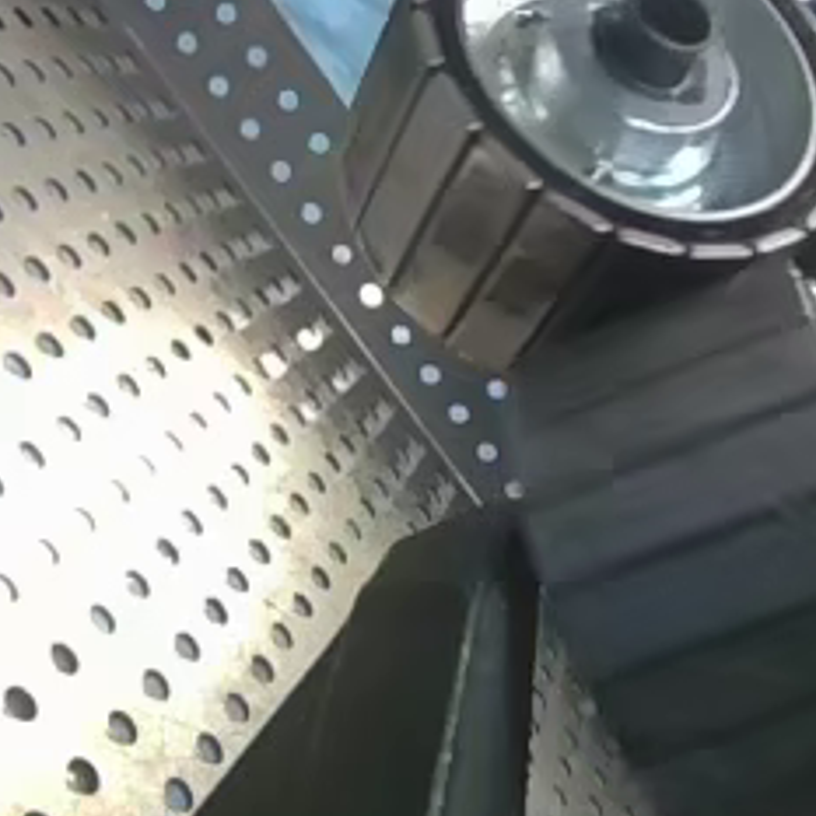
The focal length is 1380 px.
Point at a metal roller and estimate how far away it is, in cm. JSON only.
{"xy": [600, 106], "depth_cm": 10.2}
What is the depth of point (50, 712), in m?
0.212
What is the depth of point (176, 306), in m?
0.320
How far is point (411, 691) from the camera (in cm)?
8.3
